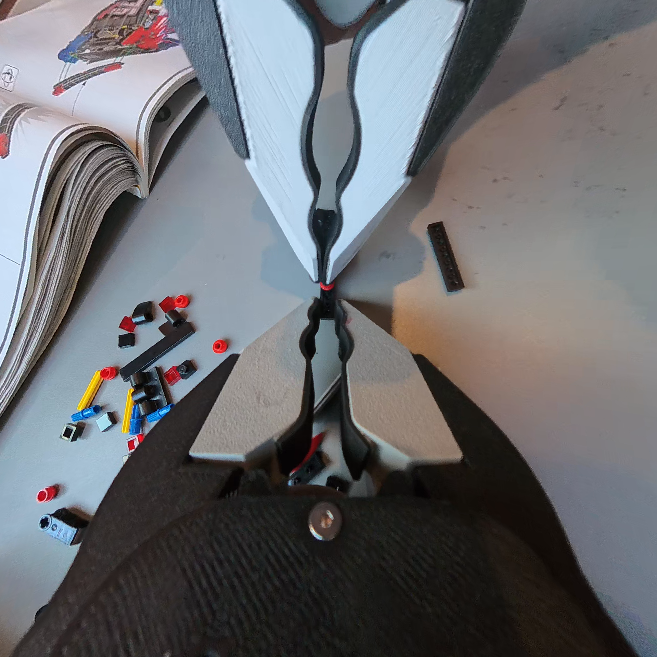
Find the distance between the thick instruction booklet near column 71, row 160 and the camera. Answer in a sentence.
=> Looking through the camera, the thick instruction booklet near column 71, row 160 is about 14.6 centimetres away.
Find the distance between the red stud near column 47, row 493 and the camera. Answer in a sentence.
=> Looking through the camera, the red stud near column 47, row 493 is about 14.5 centimetres away.
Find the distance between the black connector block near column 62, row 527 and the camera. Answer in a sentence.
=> Looking through the camera, the black connector block near column 62, row 527 is about 13.8 centimetres away.
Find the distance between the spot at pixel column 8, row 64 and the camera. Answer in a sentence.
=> Looking through the camera, the spot at pixel column 8, row 64 is about 19.6 centimetres away.
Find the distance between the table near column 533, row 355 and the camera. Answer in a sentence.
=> Looking through the camera, the table near column 533, row 355 is about 13.6 centimetres away.
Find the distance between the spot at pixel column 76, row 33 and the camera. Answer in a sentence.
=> Looking through the camera, the spot at pixel column 76, row 33 is about 20.7 centimetres away.
